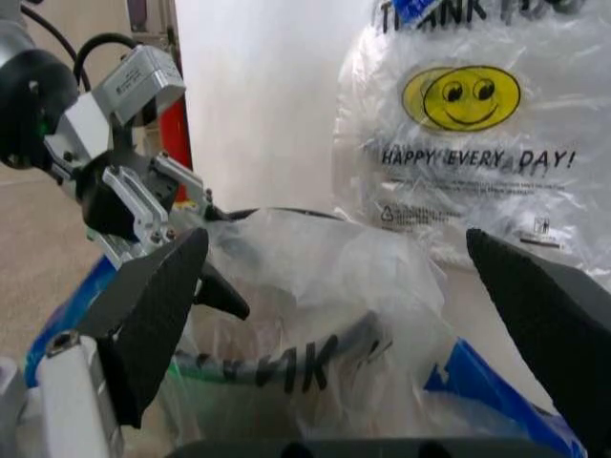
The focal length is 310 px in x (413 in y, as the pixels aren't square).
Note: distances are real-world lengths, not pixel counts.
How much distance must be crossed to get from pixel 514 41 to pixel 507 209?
0.477ft

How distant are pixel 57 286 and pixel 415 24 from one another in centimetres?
95.6

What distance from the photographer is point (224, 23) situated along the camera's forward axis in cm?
72.4

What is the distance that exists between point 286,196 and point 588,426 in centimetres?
63.2

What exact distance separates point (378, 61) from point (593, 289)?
0.392 meters

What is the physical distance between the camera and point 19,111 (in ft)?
0.664

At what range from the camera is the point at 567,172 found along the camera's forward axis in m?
0.342

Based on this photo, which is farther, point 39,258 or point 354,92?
point 39,258

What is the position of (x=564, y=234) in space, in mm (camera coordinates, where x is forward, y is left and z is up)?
(351, -300, -1)

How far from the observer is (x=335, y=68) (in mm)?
538

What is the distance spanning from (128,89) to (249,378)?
0.164 metres

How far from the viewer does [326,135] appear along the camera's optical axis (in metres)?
0.582

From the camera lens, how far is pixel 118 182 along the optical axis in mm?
195

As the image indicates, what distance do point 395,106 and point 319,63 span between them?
19.8cm

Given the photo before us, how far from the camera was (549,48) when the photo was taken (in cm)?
32.8

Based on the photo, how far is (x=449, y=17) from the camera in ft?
1.249

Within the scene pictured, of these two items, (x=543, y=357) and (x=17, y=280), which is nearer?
(x=543, y=357)

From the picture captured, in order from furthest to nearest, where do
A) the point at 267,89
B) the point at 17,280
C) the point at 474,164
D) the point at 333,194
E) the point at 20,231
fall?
the point at 20,231
the point at 17,280
the point at 267,89
the point at 333,194
the point at 474,164

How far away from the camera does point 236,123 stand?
0.767 metres

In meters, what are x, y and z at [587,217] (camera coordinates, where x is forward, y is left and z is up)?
(0.337, -0.313, 0.013)

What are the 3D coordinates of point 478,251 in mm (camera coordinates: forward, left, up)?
(117, -67, -5)

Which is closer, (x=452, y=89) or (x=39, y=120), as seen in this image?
(x=39, y=120)

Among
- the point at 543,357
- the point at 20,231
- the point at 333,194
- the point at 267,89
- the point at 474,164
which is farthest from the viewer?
the point at 20,231
